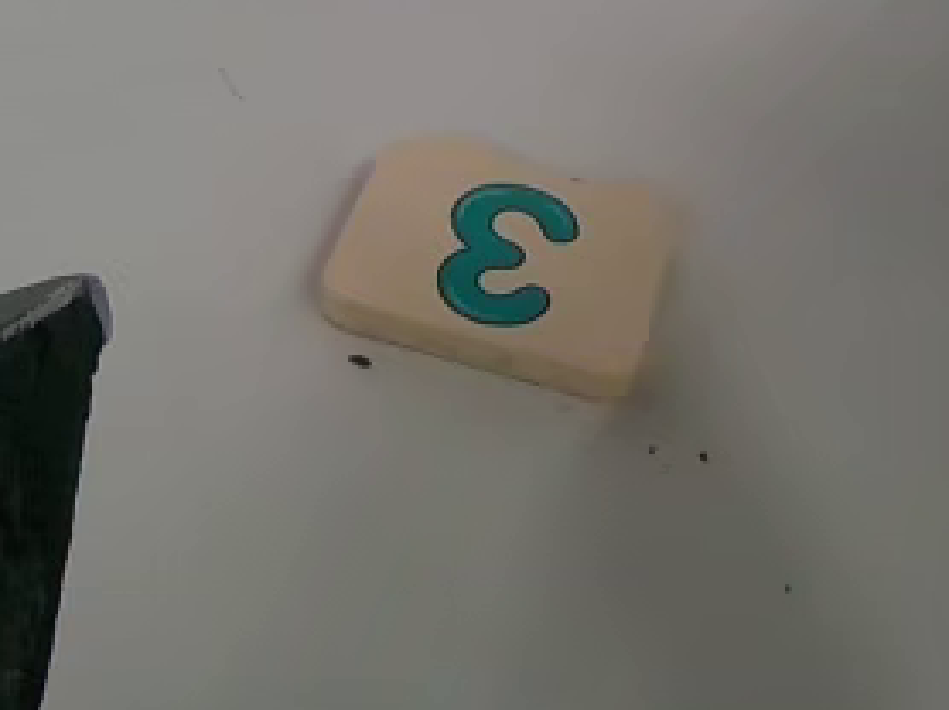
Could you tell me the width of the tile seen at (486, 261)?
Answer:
3.5 centimeters
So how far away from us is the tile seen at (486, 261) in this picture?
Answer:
14.8 centimeters
